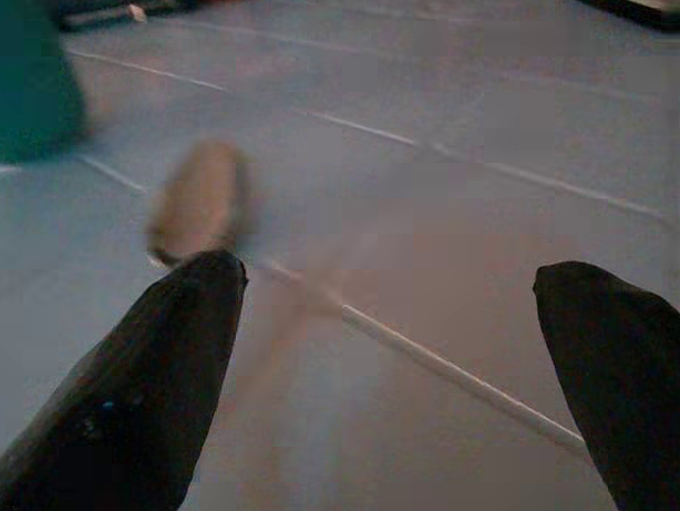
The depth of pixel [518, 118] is 23.7 cm.
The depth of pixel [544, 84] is 26.7 cm.
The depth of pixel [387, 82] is 28.6 cm.
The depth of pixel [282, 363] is 13.3 cm.
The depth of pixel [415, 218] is 18.0 cm.
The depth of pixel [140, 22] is 46.8 cm.
